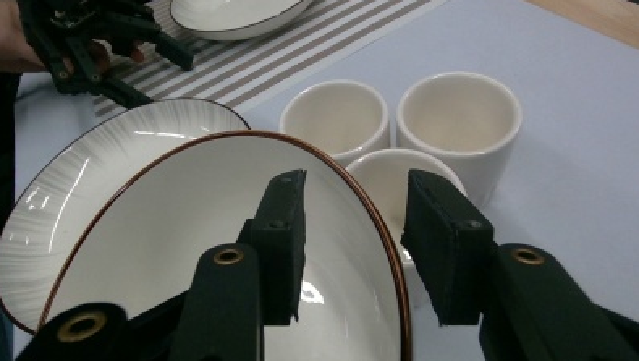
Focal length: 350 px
[INFO] line length the spot at pixel (177,279) to the bowl at pixel (186,251) (millimeters): 11
[INFO] the spot at pixel (135,188) camera range (millimeters): 125
[INFO] dist the spot at pixel (135,188) to the spot at pixel (101,178) (millimeters): 194
[INFO] the bowl at pixel (186,251) depth estimate (millimeters): 139
[INFO] the spot at pixel (623,182) / the spot at pixel (243,151) distance (millimeters): 235
